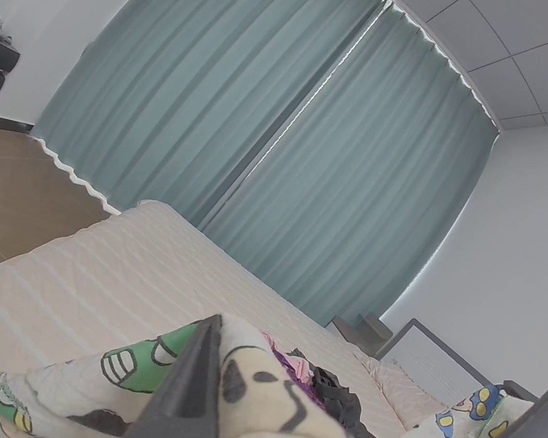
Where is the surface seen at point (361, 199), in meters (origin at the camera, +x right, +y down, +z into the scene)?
(0.674, -0.140, 1.884)

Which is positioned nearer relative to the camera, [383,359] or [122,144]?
[122,144]

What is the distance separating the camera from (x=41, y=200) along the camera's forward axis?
0.99m

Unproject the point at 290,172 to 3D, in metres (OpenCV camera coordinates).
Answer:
(0.122, -0.328, 1.742)

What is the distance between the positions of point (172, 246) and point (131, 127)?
1132 mm

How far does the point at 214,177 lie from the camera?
5.468 ft

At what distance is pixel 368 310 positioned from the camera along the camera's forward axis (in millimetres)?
2147

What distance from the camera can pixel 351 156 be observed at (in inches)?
71.05

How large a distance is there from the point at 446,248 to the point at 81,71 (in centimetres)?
335.8

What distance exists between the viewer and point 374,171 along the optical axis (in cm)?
186.2

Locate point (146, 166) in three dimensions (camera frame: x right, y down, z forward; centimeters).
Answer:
(-90.3, -37.3, 157.9)

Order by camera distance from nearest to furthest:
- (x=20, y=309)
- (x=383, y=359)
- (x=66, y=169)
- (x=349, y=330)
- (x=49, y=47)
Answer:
1. (x=20, y=309)
2. (x=49, y=47)
3. (x=66, y=169)
4. (x=383, y=359)
5. (x=349, y=330)

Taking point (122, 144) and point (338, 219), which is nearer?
point (122, 144)

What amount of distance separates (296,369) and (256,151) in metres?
1.35

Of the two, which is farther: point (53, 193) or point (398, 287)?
point (398, 287)

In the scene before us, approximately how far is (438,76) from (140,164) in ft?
8.63

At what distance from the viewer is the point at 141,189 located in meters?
1.60

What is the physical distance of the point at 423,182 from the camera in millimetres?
1966

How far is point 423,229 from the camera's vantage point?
2061mm

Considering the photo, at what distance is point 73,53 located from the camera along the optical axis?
1.16 meters

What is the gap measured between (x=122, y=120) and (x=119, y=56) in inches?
20.11

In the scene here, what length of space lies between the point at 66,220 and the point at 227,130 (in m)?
1.20

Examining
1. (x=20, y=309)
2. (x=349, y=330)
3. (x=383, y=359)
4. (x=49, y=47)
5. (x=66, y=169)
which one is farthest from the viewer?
(x=349, y=330)
